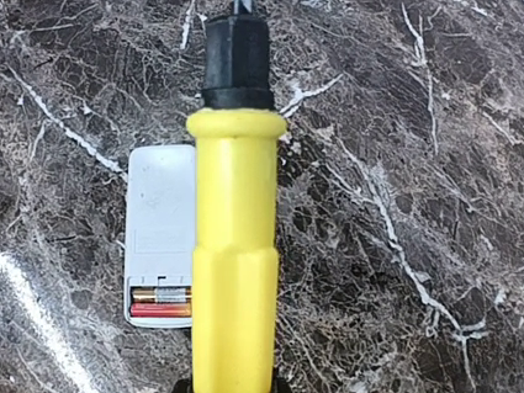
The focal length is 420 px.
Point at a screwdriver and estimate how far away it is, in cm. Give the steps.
Position in the image: (237, 127)
Opposite edges: (197, 177), (275, 177)
Size in pixels = 275 - 197 = 78 px
True size ~ 1.5 cm
Distance = focal length * true size / size in pixels = 420 * 1.5 / 78 = 8.1 cm
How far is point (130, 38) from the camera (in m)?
0.373
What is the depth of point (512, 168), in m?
0.321
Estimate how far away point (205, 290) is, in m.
0.080
